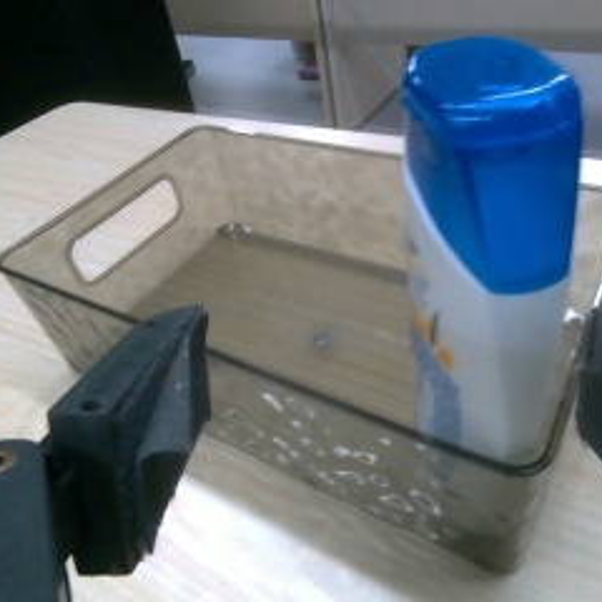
Length of the blue cap located at column 490, row 94 (longest side)? Measure in centimeters. No need to be exact. Return JSON.
Answer: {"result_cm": 6}
Quick check: the blue cap located at column 490, row 94 wider than 6 cm? Return JSON.
Answer: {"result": false}
Depth reading at the blue cap located at column 490, row 94? Measure in centimeters. No need to be exact. Return JSON.
Answer: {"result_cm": 11}
